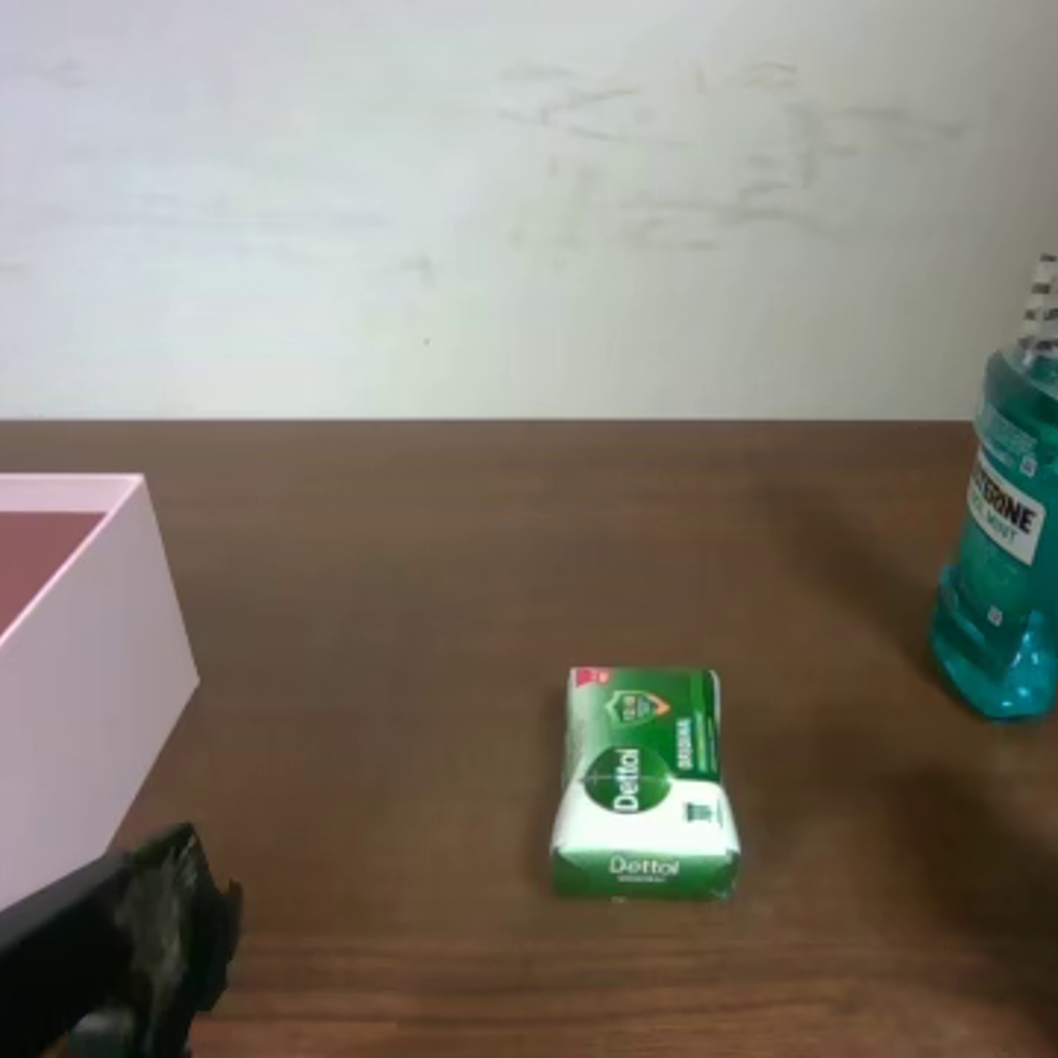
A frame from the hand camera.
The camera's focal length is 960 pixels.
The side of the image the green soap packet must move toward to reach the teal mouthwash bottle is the right.
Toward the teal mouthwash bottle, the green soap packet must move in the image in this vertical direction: up.
